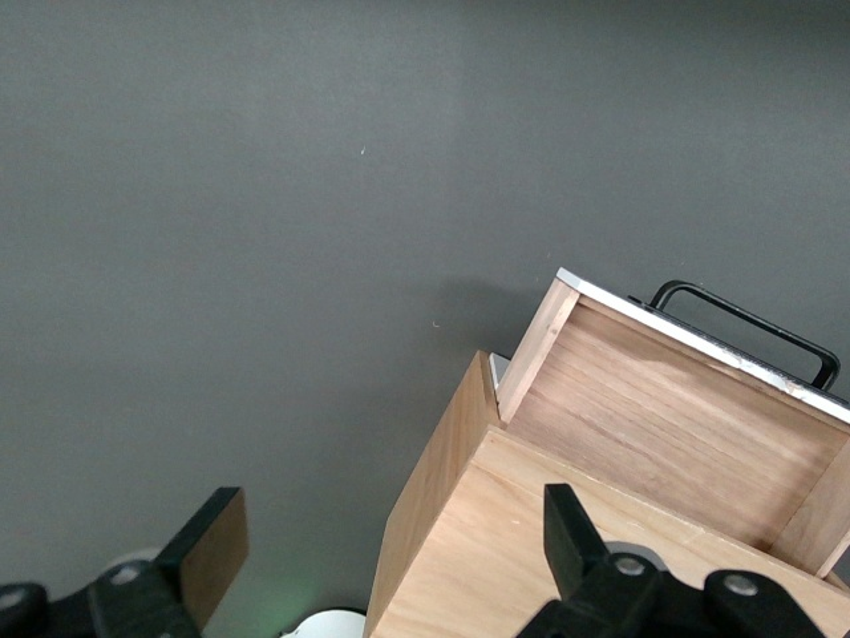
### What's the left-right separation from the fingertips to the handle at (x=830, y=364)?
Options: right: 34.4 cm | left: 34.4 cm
right: 34.4 cm

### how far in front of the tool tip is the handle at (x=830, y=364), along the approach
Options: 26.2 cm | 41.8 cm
26.2 cm

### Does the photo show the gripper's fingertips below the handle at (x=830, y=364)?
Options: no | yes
yes

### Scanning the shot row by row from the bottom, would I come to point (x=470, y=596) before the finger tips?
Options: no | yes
yes

